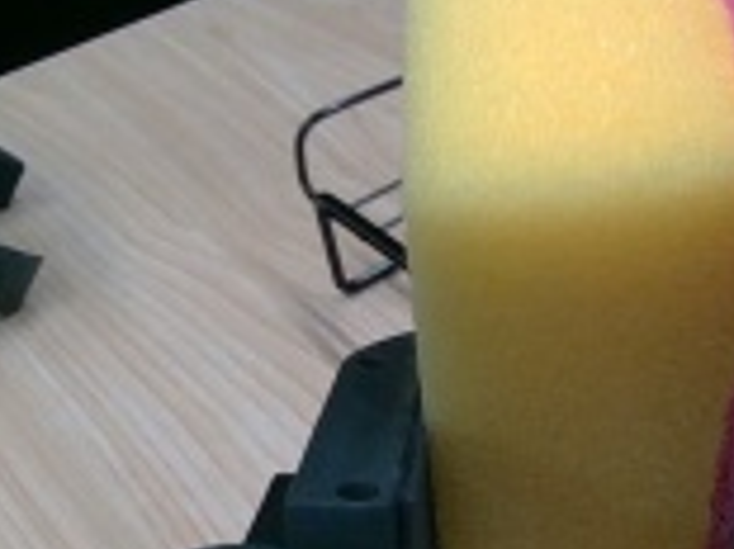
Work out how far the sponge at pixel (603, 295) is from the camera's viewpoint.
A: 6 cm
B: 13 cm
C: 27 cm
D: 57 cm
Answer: A
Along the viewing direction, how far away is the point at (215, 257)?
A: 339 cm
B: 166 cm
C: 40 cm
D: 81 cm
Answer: C
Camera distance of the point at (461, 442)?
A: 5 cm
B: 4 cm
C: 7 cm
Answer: C
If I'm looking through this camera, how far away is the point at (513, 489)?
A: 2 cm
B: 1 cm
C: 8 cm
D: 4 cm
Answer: C
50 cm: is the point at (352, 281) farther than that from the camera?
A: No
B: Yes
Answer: A
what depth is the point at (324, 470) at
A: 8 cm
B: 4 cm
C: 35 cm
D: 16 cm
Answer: A
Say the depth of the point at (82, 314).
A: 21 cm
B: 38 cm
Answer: B
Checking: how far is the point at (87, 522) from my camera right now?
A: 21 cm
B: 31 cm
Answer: B
